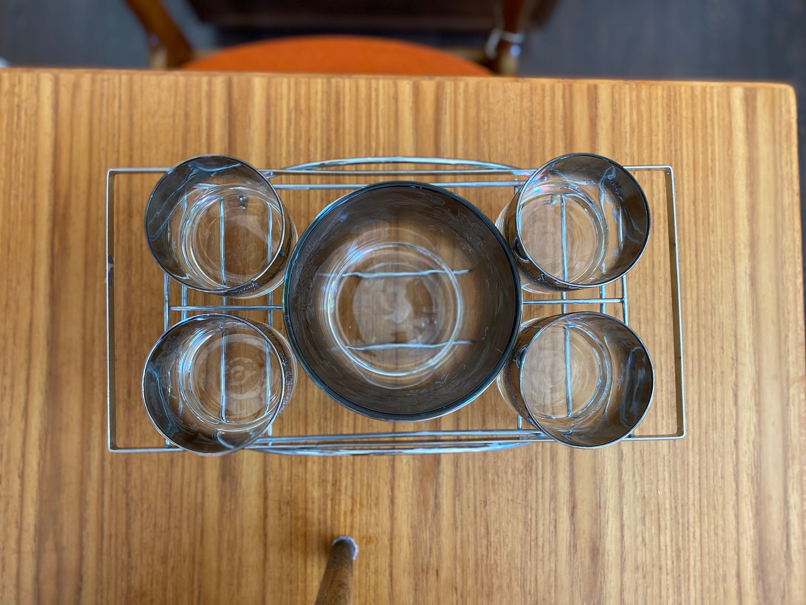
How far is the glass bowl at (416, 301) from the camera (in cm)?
47.7
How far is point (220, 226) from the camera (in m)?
0.469
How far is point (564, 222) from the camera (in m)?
0.466
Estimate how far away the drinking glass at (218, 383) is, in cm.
44.3
